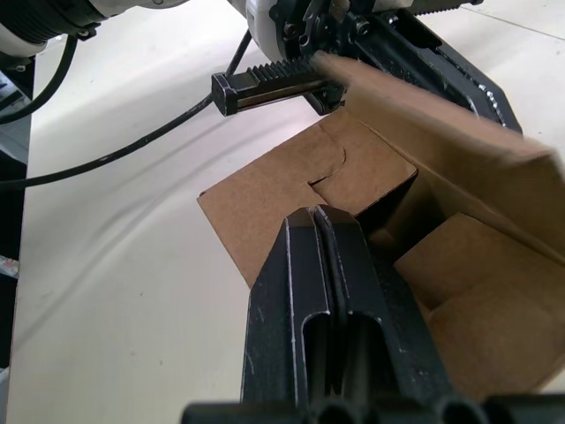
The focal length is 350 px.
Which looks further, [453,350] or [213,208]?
[213,208]

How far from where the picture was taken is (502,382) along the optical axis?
2.74 inches

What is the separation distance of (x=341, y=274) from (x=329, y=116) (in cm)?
7.9

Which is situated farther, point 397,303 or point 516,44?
point 516,44

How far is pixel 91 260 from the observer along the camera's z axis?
201 mm

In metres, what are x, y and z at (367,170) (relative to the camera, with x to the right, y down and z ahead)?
(0.027, -0.013, 0.111)

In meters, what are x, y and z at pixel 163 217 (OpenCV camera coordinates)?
(-0.071, 0.004, 0.207)

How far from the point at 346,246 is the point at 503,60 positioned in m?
0.227

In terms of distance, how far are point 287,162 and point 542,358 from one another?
8.5cm

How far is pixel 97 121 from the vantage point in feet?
0.980

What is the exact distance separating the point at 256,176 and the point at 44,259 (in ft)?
0.557

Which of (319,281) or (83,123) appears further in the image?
(83,123)

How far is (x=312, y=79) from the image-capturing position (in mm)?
129

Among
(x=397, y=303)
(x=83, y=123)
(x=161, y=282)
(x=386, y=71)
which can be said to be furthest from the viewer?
(x=83, y=123)

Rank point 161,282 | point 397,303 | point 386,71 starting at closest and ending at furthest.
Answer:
point 397,303, point 386,71, point 161,282

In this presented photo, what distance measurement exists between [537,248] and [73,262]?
22.1 cm

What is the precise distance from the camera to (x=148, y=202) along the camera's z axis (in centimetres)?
21.8

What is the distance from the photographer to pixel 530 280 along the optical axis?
0.077 metres

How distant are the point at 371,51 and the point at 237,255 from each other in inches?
3.12

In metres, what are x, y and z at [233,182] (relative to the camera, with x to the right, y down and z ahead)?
(-0.017, -0.010, 0.120)

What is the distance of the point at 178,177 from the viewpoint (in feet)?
0.741

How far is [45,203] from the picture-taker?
24.2 centimetres

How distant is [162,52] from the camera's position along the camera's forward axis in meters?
0.359
